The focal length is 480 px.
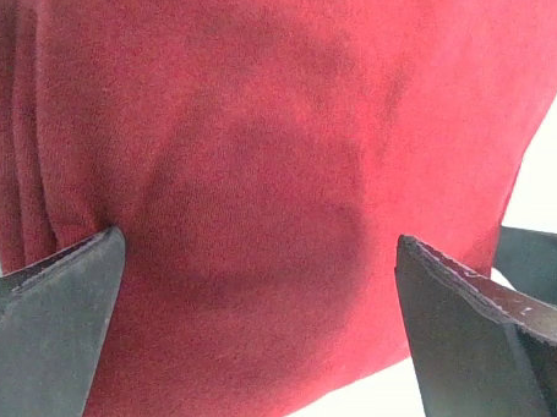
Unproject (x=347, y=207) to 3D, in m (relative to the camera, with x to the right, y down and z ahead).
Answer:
(0.025, -0.001, 0.176)

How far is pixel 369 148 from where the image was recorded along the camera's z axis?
0.573ft

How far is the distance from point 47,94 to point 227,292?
82 mm

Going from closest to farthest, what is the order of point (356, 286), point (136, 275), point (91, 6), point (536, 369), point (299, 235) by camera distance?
point (536, 369) → point (91, 6) → point (136, 275) → point (299, 235) → point (356, 286)

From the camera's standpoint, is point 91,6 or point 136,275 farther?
point 136,275

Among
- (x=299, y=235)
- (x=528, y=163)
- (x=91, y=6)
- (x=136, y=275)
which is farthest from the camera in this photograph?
(x=528, y=163)

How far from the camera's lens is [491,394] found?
0.084 metres

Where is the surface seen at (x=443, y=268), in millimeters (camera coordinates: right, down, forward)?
(39, 14, 113)

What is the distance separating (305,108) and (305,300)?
71mm

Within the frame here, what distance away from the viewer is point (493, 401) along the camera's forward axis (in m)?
0.083

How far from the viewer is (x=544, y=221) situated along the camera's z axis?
351mm

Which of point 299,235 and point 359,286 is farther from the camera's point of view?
point 359,286

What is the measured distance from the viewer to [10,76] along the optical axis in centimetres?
12.0

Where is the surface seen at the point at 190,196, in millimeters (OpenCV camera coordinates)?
(-26, -4, 143)

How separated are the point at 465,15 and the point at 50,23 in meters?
0.153

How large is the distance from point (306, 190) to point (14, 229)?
8.9 cm

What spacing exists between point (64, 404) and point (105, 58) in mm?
85

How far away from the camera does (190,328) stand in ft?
0.516

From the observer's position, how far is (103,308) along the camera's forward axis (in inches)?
5.33

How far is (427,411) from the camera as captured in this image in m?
0.119

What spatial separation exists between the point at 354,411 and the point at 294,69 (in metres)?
0.221

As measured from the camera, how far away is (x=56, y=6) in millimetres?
112

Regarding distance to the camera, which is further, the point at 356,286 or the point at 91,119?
the point at 356,286
